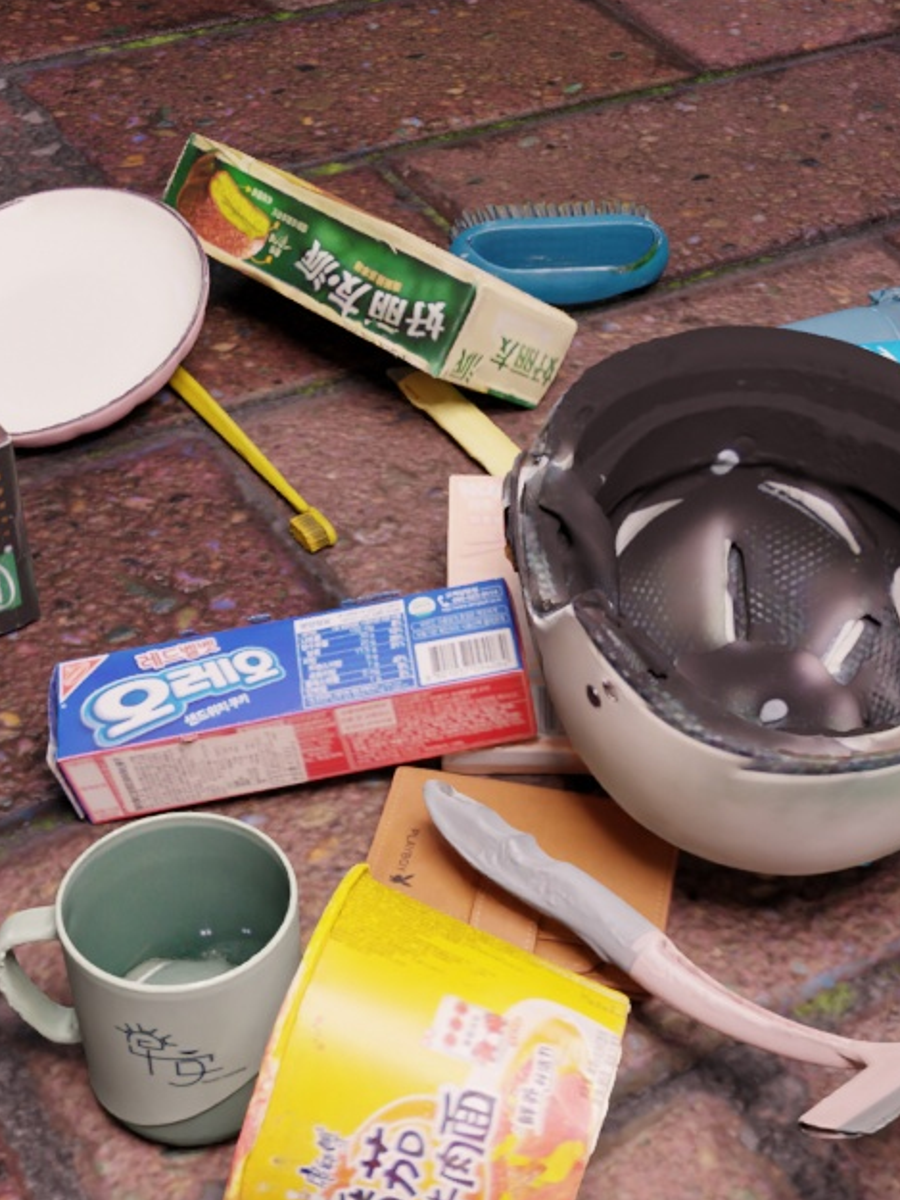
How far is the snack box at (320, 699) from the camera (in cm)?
77.8
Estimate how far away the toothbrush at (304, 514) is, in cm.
98.2
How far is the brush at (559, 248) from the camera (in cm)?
111.9
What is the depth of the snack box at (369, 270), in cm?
104.1
